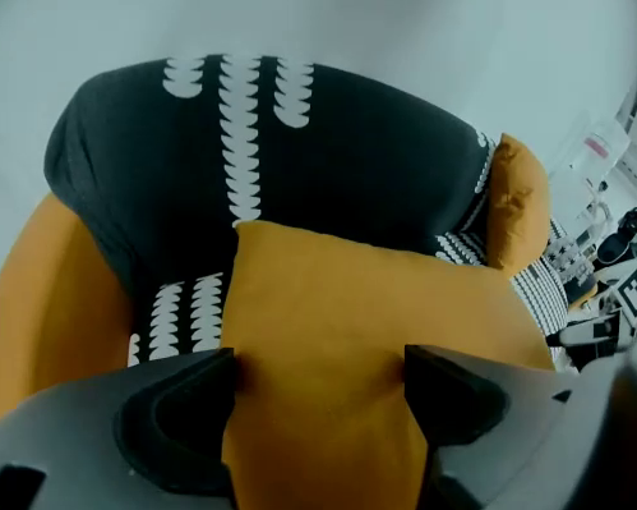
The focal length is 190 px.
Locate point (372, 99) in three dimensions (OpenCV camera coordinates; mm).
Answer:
(77, -229, 231)

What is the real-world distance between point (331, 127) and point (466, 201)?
1.445 ft

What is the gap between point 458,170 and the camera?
0.36m

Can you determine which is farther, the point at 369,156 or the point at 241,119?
the point at 369,156

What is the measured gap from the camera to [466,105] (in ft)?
1.02

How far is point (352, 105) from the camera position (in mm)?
227

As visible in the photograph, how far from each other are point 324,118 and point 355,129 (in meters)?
0.05

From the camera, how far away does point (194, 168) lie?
20.2 cm

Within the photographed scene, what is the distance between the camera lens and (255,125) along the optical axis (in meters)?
0.20

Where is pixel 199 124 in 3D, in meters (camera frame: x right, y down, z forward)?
(-0.137, -0.148, 0.177)

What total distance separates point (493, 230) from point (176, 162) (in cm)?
69.2

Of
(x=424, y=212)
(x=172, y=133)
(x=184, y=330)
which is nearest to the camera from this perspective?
(x=172, y=133)

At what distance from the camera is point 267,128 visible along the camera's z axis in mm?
209

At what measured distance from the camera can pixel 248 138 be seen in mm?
208

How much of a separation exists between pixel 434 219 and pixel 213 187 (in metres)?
0.47

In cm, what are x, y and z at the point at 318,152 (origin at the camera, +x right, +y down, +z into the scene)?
(-0.1, -14.3, 25.0)

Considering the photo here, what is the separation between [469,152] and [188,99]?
0.53 metres

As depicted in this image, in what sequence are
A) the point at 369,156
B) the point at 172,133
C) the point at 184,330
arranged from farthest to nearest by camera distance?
the point at 369,156, the point at 184,330, the point at 172,133

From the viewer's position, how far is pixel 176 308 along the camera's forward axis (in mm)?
253

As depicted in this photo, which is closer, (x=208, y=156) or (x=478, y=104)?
(x=208, y=156)

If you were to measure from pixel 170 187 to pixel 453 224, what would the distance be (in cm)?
64.1

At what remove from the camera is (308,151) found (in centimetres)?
24.4
